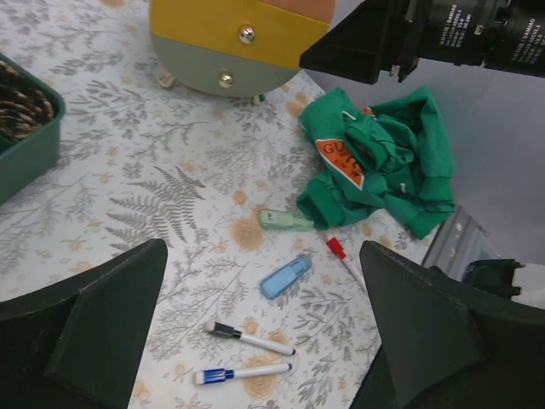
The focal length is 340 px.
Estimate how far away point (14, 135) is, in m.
0.333
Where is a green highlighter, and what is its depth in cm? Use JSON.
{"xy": [271, 219], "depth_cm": 45.6}
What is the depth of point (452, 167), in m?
0.541
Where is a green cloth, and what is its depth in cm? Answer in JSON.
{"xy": [398, 146], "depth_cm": 55.3}
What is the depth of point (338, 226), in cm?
52.2
